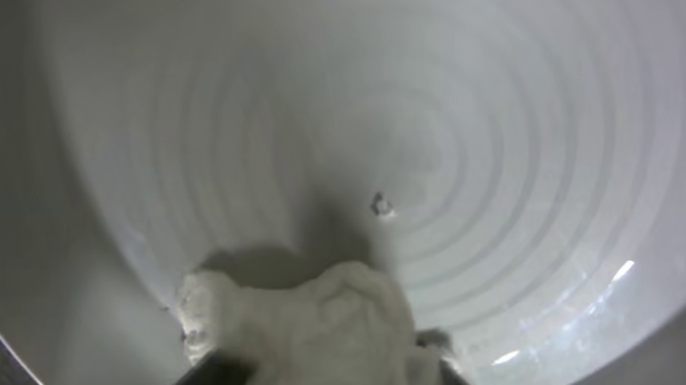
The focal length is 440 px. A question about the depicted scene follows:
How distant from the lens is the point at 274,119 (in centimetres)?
9.4

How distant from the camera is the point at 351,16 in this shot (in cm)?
8.7

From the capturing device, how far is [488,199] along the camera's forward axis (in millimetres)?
96

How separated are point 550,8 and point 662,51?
2.2cm

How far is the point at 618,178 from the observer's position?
93 mm

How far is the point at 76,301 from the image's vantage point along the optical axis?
112 millimetres

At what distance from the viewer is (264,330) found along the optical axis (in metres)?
0.089

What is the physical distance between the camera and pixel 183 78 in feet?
0.304

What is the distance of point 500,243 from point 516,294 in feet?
0.045

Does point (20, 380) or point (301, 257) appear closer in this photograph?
point (301, 257)

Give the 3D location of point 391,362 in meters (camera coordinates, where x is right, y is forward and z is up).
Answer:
(0.009, 0.083, -0.033)

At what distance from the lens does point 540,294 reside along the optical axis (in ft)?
0.336

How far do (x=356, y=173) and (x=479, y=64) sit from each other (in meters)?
0.033

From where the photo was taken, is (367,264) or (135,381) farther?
(135,381)

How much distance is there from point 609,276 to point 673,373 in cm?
2.9

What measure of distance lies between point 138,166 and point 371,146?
0.054 meters

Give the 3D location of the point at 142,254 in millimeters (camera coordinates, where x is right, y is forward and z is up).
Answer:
(-51, 107, -16)

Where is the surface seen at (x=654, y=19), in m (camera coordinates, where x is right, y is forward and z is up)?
(0.057, 0.082, 0.032)

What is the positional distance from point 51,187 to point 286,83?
0.210 feet

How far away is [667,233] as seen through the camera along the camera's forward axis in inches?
3.75

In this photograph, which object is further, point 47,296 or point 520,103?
point 47,296
